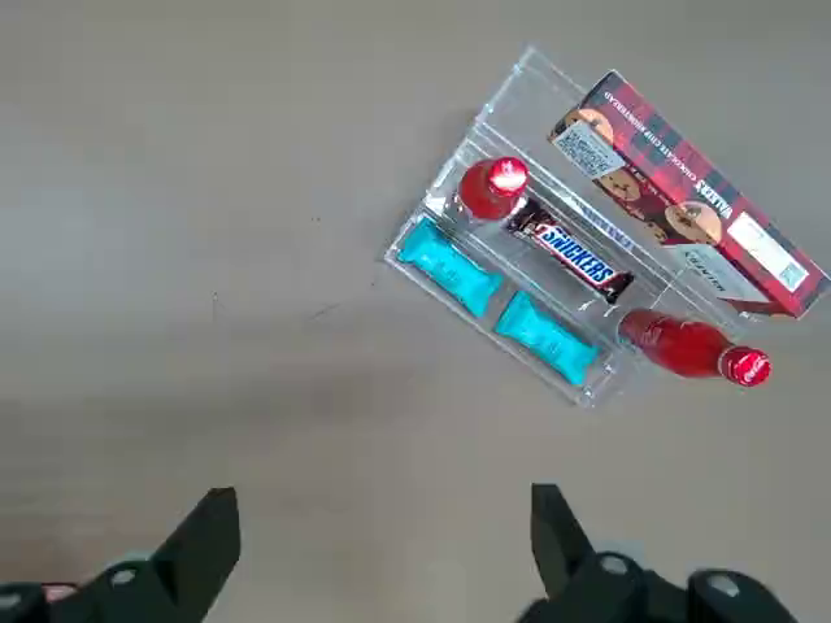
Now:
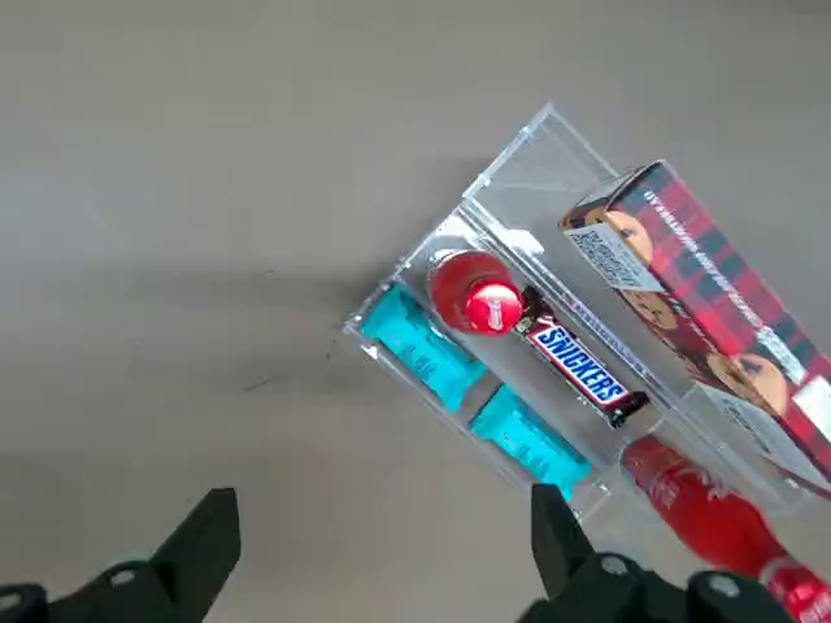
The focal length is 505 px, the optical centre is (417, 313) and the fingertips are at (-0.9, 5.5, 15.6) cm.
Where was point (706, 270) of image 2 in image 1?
[654, 144]
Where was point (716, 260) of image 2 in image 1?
[659, 136]
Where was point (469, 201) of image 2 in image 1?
[481, 124]
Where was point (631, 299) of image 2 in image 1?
[607, 183]
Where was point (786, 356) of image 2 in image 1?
[717, 199]
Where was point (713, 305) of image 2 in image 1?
[661, 168]
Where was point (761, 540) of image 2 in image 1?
[719, 343]
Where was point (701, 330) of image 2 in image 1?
[655, 188]
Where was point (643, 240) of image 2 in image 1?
[606, 127]
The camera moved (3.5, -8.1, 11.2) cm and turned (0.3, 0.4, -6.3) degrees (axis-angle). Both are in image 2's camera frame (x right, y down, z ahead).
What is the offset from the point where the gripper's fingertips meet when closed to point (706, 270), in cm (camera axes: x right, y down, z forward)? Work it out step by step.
Match in image 1: (654, 144)
Lens distortion: small
With the camera's turn undone = (654, 144) rotated by (-0.3, -0.4, 6.3) degrees = (666, 174)
Shift in y = 174 - 270 = -96 px
Pixels from centre = 174 - 313 = -139 px
Depth = (focal length * move down - pixels from centre * move ahead) / shift = (505 * (-8.1) - (-139) * 11.2) / (-96) = (-4090.5 - (-1556.8)) / (-96) = -2533.7 / (-96) = 26.4 cm
Right of the camera ≈ 15.3 cm
Down from the camera ≈ -2.3 cm
Offset = (right, down, depth) - fingertips = (15.3, -2.3, 26.4) - (-0.9, 5.5, 15.6) = (16.2, -7.8, 10.8) cm
Is that point where the fingertips would close? no
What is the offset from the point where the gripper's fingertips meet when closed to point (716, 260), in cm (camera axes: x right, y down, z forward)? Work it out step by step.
Match in image 1: (659, 136)
Lens distortion: small
With the camera's turn undone = (659, 136) rotated by (-0.3, -0.4, 6.3) degrees = (672, 167)
Shift in y = 167 - 260 = -93 px
Pixels from centre = 167 - 313 = -146 px
Depth = (focal length * move down - pixels from centre * move ahead) / shift = (505 * (-8.1) - (-146) * 11.2) / (-93) = (-4090.5 - (-1635.2)) / (-93) = -2455.3 / (-93) = 26.4 cm
Right of the camera = (x - centre x) * depth / focal length = (716 - 417) * 26.4 / 505 = 15.6 cm
Down from the camera = (y - centre y) * depth / focal length = (260 - 313) * 26.4 / 505 = -2.8 cm
Offset = (right, down, depth) - fingertips = (15.6, -2.8, 26.4) - (-0.9, 5.5, 15.6) = (16.5, -8.3, 10.8) cm
Is that point where the fingertips would close? no
